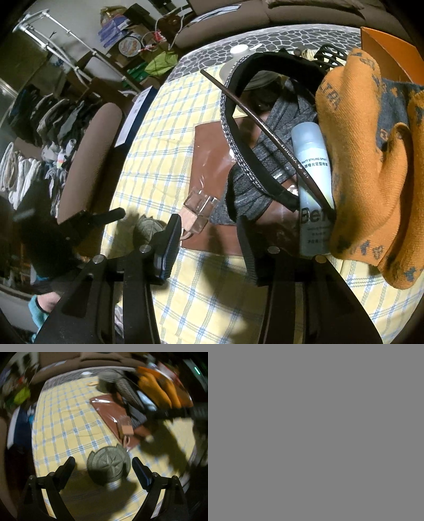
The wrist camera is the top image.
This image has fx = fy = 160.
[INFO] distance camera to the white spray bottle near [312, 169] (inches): 4.6
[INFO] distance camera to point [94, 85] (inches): 23.5
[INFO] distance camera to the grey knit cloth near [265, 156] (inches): 6.4
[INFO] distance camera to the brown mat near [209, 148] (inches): 8.4
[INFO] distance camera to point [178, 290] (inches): 6.4
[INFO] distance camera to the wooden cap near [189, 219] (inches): 6.5
